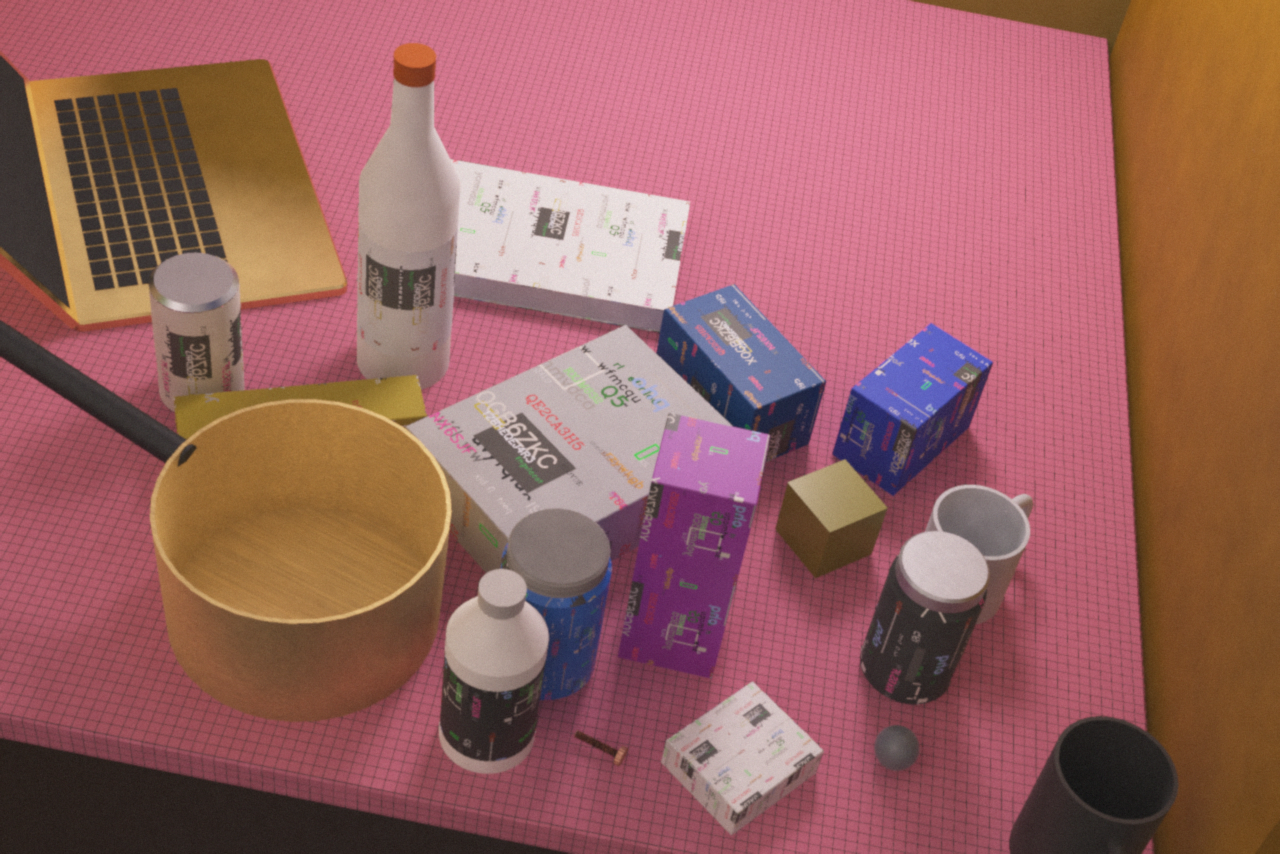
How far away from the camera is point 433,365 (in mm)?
1445

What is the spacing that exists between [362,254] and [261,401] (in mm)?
137

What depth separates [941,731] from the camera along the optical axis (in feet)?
4.215

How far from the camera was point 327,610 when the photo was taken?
1287 millimetres

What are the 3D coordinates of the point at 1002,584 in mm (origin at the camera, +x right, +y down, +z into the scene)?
(270, 117, 1330)

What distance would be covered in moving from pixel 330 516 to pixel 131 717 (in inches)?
8.62

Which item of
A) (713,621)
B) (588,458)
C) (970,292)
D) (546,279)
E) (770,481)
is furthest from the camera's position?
(970,292)

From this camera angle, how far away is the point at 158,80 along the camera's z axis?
5.496 feet

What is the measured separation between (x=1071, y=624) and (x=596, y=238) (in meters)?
0.528

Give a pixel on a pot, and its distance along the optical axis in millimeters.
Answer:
[284, 545], 1323 millimeters

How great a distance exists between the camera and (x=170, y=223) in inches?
60.63

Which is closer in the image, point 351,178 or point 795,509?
point 795,509

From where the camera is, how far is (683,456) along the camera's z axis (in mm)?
1175

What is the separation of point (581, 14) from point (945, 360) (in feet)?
2.099

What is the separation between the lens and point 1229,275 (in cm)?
135.9

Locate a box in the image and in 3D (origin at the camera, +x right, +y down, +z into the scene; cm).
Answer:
(911, 408), at (21.3, -1.4, 139.9)

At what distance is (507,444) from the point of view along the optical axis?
1342 millimetres

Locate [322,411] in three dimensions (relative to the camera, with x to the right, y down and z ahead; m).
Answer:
(-0.228, -0.011, 1.280)

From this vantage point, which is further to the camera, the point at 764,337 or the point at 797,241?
the point at 797,241
